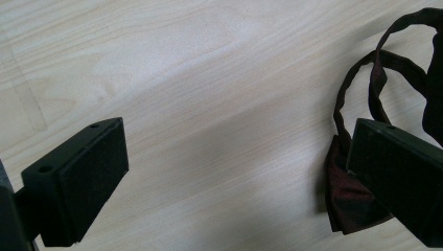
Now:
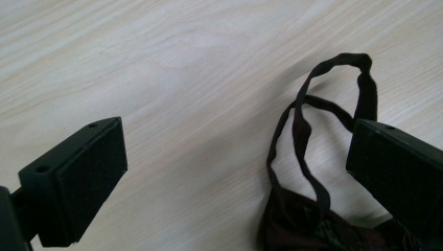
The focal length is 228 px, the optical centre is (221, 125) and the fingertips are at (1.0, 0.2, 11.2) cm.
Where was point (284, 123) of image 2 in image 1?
[352, 77]
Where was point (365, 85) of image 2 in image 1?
[439, 45]
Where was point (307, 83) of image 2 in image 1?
[385, 38]
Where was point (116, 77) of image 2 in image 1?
[194, 19]
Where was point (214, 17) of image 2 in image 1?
out of view
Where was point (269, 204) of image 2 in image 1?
[331, 149]
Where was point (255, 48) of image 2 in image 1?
[329, 5]
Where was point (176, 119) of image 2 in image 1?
[248, 64]
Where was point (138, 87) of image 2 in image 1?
[215, 30]
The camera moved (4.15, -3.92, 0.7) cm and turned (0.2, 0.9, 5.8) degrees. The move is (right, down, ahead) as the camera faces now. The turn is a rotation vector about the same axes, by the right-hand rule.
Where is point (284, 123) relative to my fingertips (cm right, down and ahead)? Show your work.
Same point in image 1: (352, 77)
Lens distortion: small
Without the rotation = (352, 77) rotated by (-0.2, -0.9, -5.8) degrees = (342, 66)
Parallax in x = 342 - 284 = 58 px
Pixels from centre = 342 - 221 = 121 px
Depth = (focal length * move right - pixels from centre * move ahead) / parallax = (228 * 4.15 - 121 * 0.7) / 58 = (946.2 - 84.7) / 58 = 861.5 / 58 = 14.9 cm
Right of the camera = (x - centre x) * depth / focal length = (284 - 221) * 14.9 / 228 = 4.1 cm
Down from the camera = (y - centre y) * depth / focal length = (123 - 125) * 14.9 / 228 = -0.1 cm
From the fingertips = (right, down, depth) - fingertips = (4.1, -0.1, 14.9) - (1.0, 0.2, 11.2) = (3.1, -0.3, 3.7) cm
If I closed now, would that point be between the fingertips? no
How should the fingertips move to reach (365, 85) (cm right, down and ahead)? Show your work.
Same point in image 1: (439, 45)
Lens distortion: small
Without the rotation = (439, 45) rotated by (-0.2, -0.9, -5.8) degrees = (423, 26)
Parallax in y = 26 - 85 = -59 px
Pixels from centre = 26 - 125 = -99 px
Depth = (focal length * move down - pixels from centre * move ahead) / parallax = (228 * (-3.92) - (-99) * 0.7) / (-59) = (-893.76 - (-69.3)) / (-59) = -824.46 / (-59) = 14.0 cm
Right of the camera = (x - centre x) * depth / focal length = (365 - 221) * 14.0 / 228 = 8.8 cm
Down from the camera = (y - centre y) * depth / focal length = (85 - 125) * 14.0 / 228 = -2.5 cm
From the fingertips = (right, down, depth) - fingertips = (8.8, -2.5, 14.0) - (1.0, 0.2, 11.2) = (7.8, -2.7, 2.8) cm
If I closed now, would that point be between the fingertips? no
